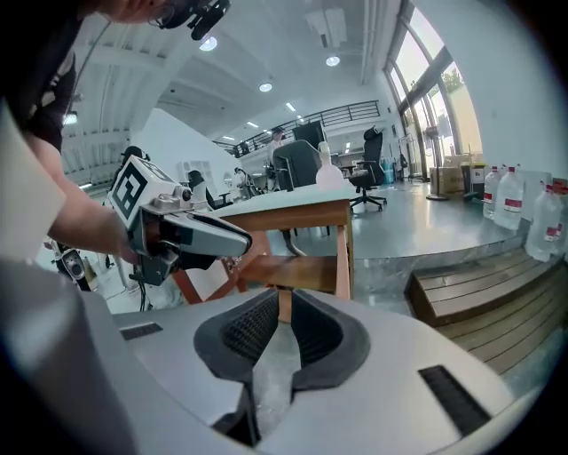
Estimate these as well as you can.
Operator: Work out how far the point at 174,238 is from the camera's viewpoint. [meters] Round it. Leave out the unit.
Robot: 0.13
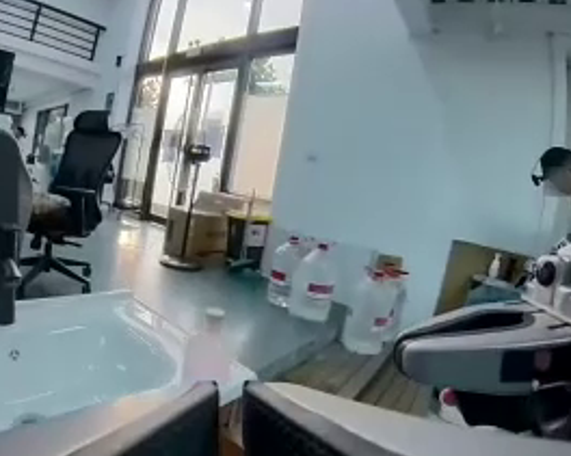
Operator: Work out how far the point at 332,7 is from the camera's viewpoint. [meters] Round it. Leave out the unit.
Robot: 2.91
